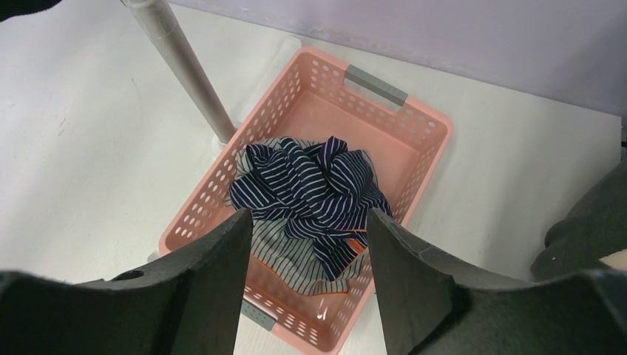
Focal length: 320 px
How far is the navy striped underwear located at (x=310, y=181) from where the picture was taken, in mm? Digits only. 288
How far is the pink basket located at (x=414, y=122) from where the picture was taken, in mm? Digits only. 395
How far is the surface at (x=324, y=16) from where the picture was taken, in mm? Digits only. 454
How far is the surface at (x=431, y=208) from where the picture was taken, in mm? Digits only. 422
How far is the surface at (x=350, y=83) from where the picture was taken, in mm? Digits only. 417
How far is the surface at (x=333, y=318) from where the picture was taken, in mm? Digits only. 373
